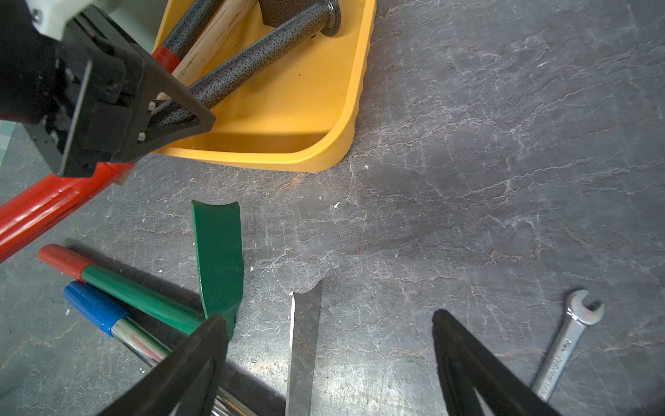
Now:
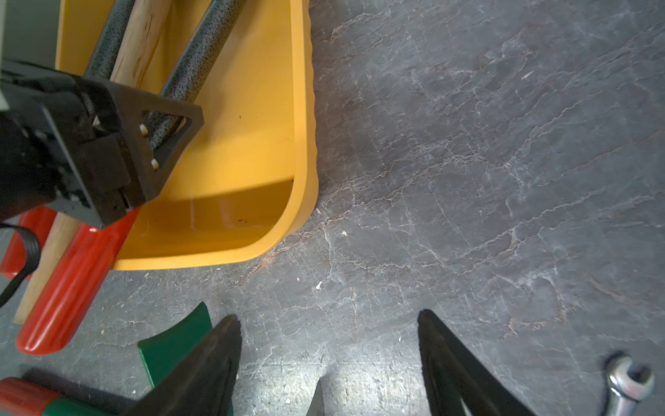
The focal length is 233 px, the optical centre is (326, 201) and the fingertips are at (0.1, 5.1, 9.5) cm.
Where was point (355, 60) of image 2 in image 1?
[402, 35]
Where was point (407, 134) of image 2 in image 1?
[434, 97]
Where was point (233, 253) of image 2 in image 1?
[272, 157]
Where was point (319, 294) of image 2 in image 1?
[335, 211]
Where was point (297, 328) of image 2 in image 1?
[311, 237]
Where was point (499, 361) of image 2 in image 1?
[477, 283]
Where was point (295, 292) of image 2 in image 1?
[315, 208]
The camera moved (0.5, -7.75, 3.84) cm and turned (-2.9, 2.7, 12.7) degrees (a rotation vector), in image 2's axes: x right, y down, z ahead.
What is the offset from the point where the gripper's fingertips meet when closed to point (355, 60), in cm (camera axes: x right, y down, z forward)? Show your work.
Same point in image 1: (402, 35)
Lens distortion: small, but non-square pixels can throw off triangulation
Depth ≈ 21.3 cm
Right of the camera ≈ 2.6 cm
Down from the camera ≈ -12.0 cm
From the fingertips = (right, down, depth) - fingertips = (2.6, -12.0, 21.3) - (0.1, 5.1, 9.5) = (2.5, -17.1, 11.8) cm
Between the fingers? no
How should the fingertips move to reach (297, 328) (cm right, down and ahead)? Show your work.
Same point in image 1: (311, 237)
Lens distortion: small
With the camera's turn undone = (311, 237) rotated by (2.9, -2.7, -12.7) degrees = (307, 229)
Disparity in y = 229 - 328 = -99 px
Pixels from centre = 229 - 201 = 28 px
Depth = (focal length * move down - pixels from centre * move ahead) / disparity = (233 * (-7.75) - 28 * 3.84) / (-99) = (-1805.75 - 107.52) / (-99) = -1913.27 / (-99) = 19.3 cm
Right of the camera ≈ -2.5 cm
Down from the camera ≈ 9.8 cm
From the fingertips = (right, down, depth) - fingertips = (-2.5, 9.8, 19.3) - (0.1, 5.1, 9.5) = (-2.6, 4.7, 9.8) cm
Between the fingers? no
